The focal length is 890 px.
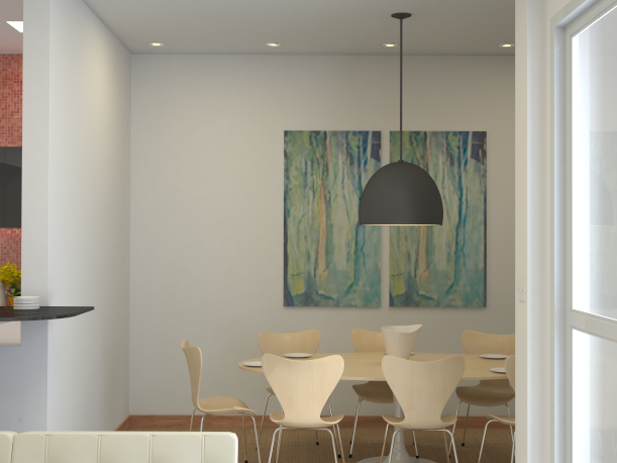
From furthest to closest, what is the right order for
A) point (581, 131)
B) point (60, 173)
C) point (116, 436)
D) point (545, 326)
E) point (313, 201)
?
1. point (313, 201)
2. point (60, 173)
3. point (545, 326)
4. point (581, 131)
5. point (116, 436)

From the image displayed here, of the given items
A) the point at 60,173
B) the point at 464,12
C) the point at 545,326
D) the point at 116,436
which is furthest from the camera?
the point at 464,12

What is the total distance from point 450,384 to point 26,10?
3.36 m

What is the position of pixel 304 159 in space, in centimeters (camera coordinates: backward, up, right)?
(-764, 62, -4)

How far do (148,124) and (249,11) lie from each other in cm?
181

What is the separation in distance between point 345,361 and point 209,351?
5.36ft

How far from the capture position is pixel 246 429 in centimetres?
757

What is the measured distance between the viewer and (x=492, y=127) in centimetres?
768

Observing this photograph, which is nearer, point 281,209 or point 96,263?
point 96,263

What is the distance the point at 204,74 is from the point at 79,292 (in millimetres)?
2571

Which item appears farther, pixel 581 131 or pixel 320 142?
pixel 320 142

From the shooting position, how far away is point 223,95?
7662 millimetres

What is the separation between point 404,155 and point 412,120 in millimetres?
306

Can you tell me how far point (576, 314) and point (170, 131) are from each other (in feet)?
14.4

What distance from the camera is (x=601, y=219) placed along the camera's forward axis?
3899mm

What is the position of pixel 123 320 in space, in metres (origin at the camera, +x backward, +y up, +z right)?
(-7.37, -0.74, -1.53)

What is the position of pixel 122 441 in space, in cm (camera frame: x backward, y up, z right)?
(-312, -73, -65)

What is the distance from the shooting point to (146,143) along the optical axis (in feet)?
25.1

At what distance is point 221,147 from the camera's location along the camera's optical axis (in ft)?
25.1

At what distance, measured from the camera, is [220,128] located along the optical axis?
25.1 ft

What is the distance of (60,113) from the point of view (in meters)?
5.39

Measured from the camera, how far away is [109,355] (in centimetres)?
683

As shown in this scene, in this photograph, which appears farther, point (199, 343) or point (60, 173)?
point (199, 343)
